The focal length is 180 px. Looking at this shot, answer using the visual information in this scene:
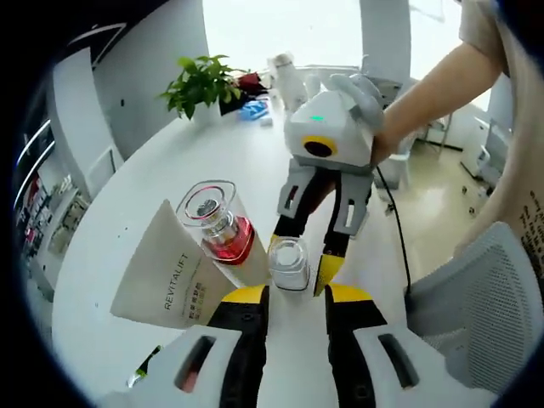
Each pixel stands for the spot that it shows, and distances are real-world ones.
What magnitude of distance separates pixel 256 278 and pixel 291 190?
0.09m

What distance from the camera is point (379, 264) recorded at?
223 mm

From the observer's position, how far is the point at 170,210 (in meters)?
0.07

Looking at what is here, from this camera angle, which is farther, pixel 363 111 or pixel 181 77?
pixel 181 77

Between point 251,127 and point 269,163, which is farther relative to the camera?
point 251,127

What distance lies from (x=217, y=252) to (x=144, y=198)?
1.518 feet

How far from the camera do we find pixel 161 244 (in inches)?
2.56

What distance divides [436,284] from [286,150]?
0.43 m

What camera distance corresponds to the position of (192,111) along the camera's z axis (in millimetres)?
575

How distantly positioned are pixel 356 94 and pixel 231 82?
2.502 ft

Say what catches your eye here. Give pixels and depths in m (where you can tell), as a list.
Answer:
- white REVITALIFT box [170, 285]: 0.066 m
- white round table [153, 170]: 0.503 m
- grey mesh chair [476, 314]
- potted plant [201, 85]: 0.541 m

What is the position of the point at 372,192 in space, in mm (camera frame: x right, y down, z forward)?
(156, -31, 314)

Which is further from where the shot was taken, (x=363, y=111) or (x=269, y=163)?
(x=269, y=163)

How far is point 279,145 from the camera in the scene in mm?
471

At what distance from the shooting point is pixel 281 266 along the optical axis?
0.396 ft

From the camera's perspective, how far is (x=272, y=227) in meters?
0.29

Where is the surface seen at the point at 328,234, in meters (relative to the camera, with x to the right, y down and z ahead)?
(0.035, 0.023, 0.163)

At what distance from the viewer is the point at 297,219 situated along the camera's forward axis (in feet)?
0.58
